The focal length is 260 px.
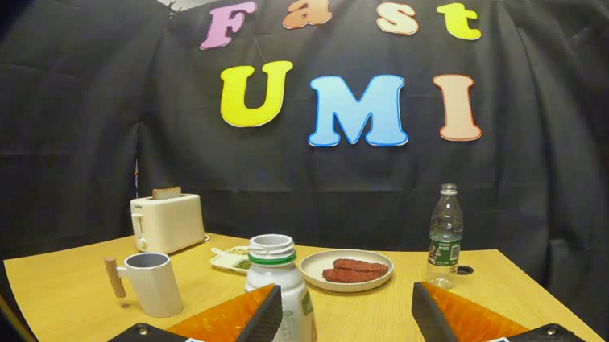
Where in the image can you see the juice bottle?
[286,311]

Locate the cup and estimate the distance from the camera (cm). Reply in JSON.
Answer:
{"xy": [153, 283], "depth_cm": 30.8}

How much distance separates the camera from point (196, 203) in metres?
0.798

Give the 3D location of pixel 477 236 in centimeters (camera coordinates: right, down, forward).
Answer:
(61.6, 26.9, 77.8)

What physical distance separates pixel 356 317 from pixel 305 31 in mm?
1195

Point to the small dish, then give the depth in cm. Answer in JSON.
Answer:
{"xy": [229, 259], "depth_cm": 59.6}

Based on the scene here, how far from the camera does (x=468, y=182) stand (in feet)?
2.644

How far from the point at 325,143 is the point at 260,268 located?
802mm

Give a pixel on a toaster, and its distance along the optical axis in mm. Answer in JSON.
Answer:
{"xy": [167, 221], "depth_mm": 662}

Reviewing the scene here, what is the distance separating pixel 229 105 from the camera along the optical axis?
3.569 ft

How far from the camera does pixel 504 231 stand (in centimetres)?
73.4

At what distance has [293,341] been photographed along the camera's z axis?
0.173 meters

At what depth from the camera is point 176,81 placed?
1198 mm

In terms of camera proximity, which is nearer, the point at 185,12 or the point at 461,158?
the point at 461,158

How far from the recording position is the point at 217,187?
3.500 ft

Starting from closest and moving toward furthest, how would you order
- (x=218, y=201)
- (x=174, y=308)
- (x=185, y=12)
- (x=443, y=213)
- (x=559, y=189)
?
(x=174, y=308) < (x=443, y=213) < (x=559, y=189) < (x=218, y=201) < (x=185, y=12)

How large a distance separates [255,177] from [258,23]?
2.840ft

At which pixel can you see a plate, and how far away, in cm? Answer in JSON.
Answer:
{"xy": [345, 269], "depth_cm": 54.5}

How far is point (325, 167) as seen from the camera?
0.951 meters

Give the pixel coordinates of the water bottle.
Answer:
[445, 236]

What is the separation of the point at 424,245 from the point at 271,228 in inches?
22.77

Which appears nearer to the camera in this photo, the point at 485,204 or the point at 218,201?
the point at 485,204

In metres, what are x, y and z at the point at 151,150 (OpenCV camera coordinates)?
(-0.795, -0.131, 1.193)
